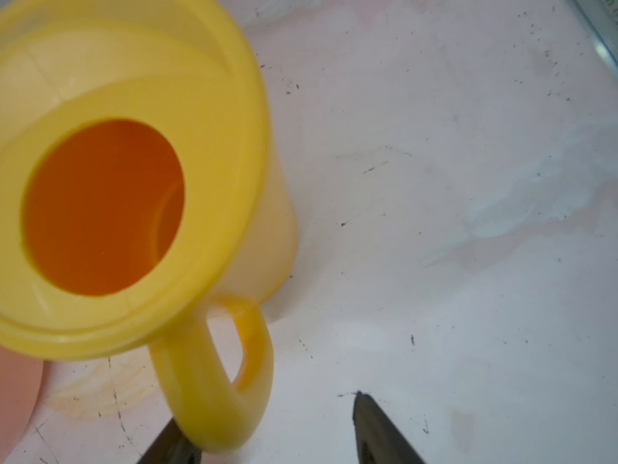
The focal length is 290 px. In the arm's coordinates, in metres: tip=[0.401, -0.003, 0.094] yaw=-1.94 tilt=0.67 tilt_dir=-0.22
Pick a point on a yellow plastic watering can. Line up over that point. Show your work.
Yellow plastic watering can: at (2, 230)
Where the gripper would land: (292, 369)
Gap right in the image ~ -0.062 m
Gap up in the image ~ 0.049 m
Image right, in the arm's axes = (cos(yaw), sin(yaw)) = (cos(-1.94), sin(-1.94)) = (-0.361, -0.933)
Image up, in the arm's axes = (-sin(yaw), cos(yaw)) = (0.933, -0.361)
Move = gap right * image right + gap up * image up = -0.062 * (-0.361, -0.933) + 0.049 * (0.933, -0.361) = (0.068, 0.040) m
Target = tip + move = (0.401, -0.003) + (0.068, 0.040) = (0.469, 0.037) m
Length of the move = sqrt(0.068**2 + 0.040**2) = 0.079 m
Lined up to begin with (within 0.02 m)? 0.079 >= 0.02, so no
